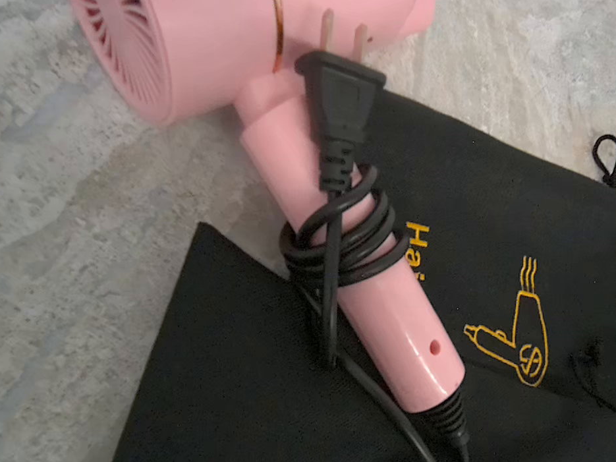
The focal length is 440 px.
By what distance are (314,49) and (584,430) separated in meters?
0.198

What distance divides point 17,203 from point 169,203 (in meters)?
0.044

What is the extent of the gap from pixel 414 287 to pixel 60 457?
0.423 ft

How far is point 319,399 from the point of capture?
173 millimetres

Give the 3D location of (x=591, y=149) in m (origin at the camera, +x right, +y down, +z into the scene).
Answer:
(0.210, -0.057, 0.303)

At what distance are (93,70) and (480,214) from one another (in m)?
0.182

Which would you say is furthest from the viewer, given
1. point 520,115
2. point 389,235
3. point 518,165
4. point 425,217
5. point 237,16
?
point 520,115

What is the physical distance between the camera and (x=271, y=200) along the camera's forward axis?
198 mm

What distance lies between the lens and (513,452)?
0.179m

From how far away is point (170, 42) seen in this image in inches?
5.47

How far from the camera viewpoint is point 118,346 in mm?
163

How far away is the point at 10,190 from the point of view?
16.7 cm

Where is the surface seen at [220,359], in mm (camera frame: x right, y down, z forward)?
(-31, 45, 168)

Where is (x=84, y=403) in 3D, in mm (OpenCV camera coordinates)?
(-71, 54, 155)

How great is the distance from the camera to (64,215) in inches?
6.68

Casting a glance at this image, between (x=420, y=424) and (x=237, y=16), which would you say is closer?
(x=237, y=16)

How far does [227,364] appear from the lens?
16.9cm

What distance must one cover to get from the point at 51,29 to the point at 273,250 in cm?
10.3

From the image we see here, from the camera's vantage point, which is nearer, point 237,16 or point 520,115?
point 237,16

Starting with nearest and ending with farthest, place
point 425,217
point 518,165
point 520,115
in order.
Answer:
point 425,217, point 518,165, point 520,115

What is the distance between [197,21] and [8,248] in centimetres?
9.0

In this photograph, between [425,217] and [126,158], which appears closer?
[126,158]

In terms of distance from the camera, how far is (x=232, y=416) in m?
0.164
